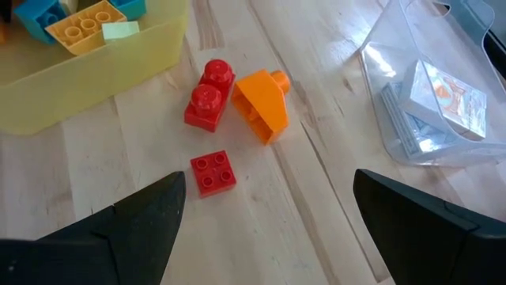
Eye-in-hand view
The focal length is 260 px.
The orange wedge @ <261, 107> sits 24.2 cm from the camera.
